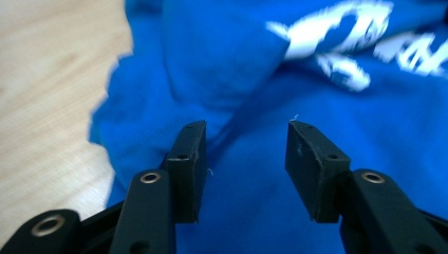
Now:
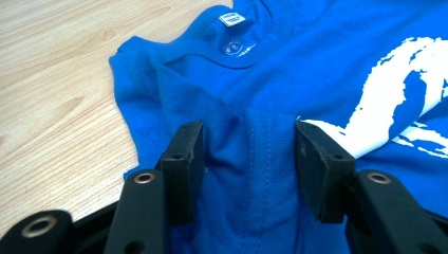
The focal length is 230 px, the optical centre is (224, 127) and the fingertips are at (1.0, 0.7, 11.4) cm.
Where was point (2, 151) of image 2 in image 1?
[3, 100]
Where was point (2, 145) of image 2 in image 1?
[3, 96]
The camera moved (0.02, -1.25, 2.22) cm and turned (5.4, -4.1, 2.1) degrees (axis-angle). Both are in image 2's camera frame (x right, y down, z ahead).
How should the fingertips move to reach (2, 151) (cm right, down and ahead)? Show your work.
In image 1: (3, 100)
Lens distortion: small
Corrected for the turn = (3, 100) rotated by (-5.4, 4.1, -2.1) degrees = (33, 130)
Disparity in x = 33 − 2 = 31 px
Pixels from centre = 33 − 224 = -191 px
Depth = (focal length × move right − pixels from centre × move ahead) ÷ disparity = (230 × 0.02 − (-191) × 2.22) ÷ 31 = (4.6 − (-424.02)) ÷ 31 = 428.62 ÷ 31 = 13.8 cm
Right of the camera = (x − centre x) × depth ÷ focal length = (2 − 224) × 13.8 ÷ 230 = -13.3 cm
Down from the camera = (y − centre y) × depth ÷ focal length = (151 − 127) × 13.8 ÷ 230 = 1.4 cm
Offset = (right, down, depth) − fingertips = (-13.3, 1.4, 13.8) − (1.0, 0.7, 11.4) = (-14.3, 0.7, 2.4) cm
Is that point where the fingertips would close? no
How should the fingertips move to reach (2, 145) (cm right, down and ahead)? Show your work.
In image 1: (3, 96)
Lens distortion: small
Corrected for the turn = (3, 96) rotated by (-5.4, 4.1, -2.1) degrees = (33, 126)
Disparity in x = 33 − 2 = 31 px
Pixels from centre = 33 − 224 = -191 px
Depth = (focal length × move right − pixels from centre × move ahead) ÷ disparity = (230 × 0.02 − (-191) × 2.22) ÷ 31 = (4.6 − (-424.02)) ÷ 31 = 428.62 ÷ 31 = 13.8 cm
Right of the camera = (x − centre x) × depth ÷ focal length = (2 − 224) × 13.8 ÷ 230 = -13.3 cm
Down from the camera = (y − centre y) × depth ÷ focal length = (145 − 127) × 13.8 ÷ 230 = 1.1 cm
Offset = (right, down, depth) − fingertips = (-13.3, 1.1, 13.8) − (1.0, 0.7, 11.4) = (-14.3, 0.4, 2.4) cm
Is that point where the fingertips would close? no
